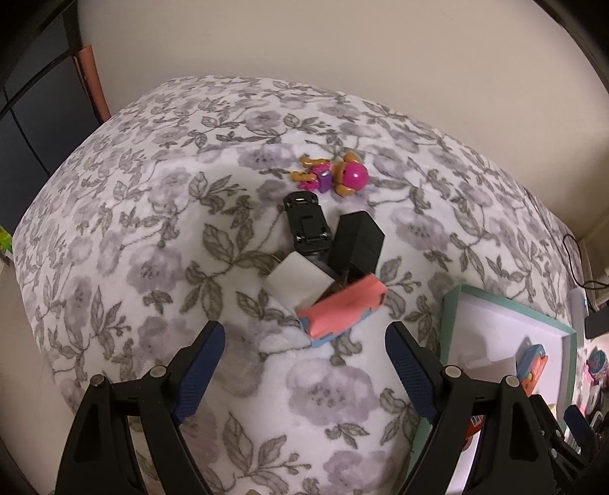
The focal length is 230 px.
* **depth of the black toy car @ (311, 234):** 202 mm
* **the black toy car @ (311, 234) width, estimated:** 34 mm
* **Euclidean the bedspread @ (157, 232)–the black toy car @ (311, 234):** 176 mm
